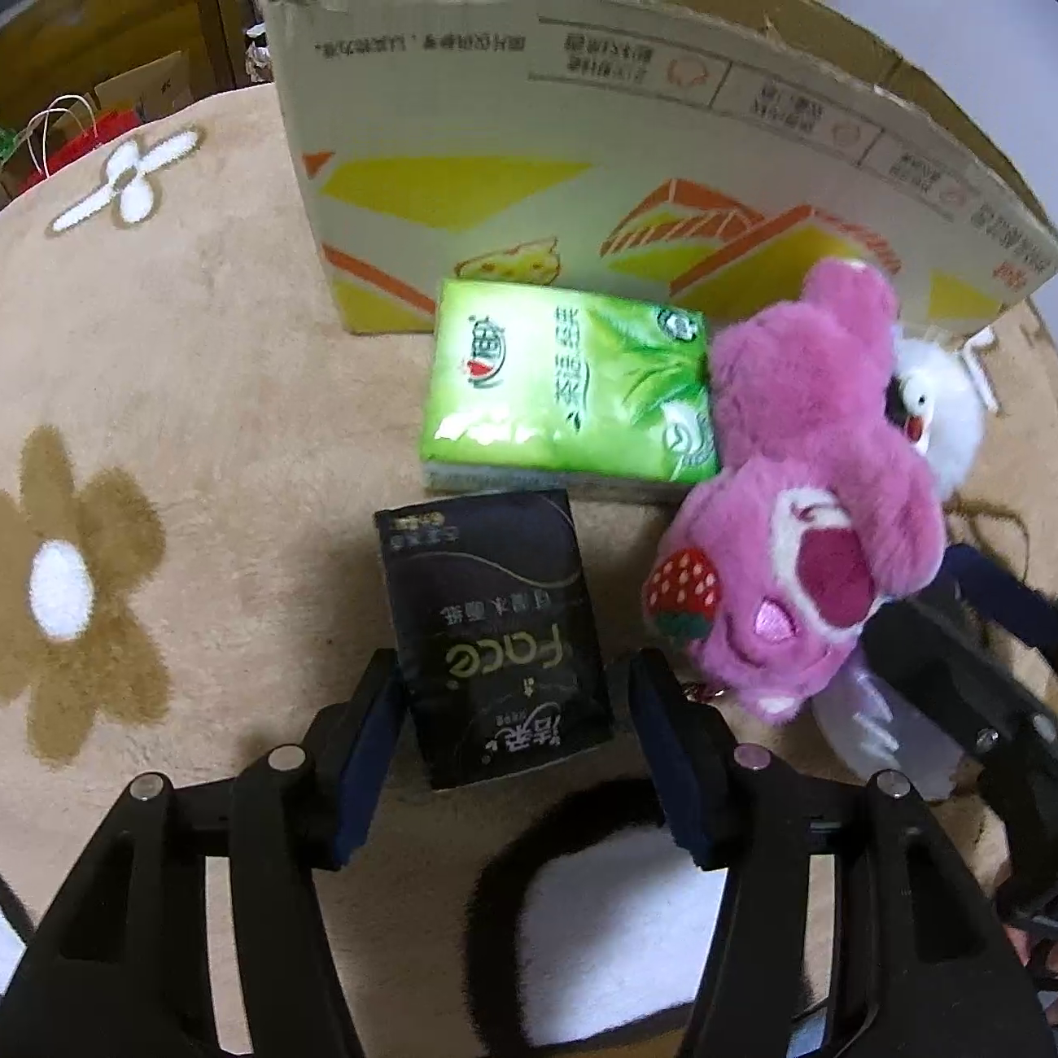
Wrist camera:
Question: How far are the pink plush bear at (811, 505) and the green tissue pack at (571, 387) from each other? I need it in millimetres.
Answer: I'd say 59 millimetres.

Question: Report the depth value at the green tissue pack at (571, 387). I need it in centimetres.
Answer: 11.2 centimetres.

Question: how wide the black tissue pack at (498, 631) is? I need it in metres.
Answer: Best guess: 0.044 metres.

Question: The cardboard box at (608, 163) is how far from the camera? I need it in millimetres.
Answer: About 84 millimetres.

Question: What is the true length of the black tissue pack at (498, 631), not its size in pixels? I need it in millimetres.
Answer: close to 63 millimetres

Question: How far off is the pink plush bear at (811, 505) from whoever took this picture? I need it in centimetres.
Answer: It's roughly 8.6 centimetres from the lens.

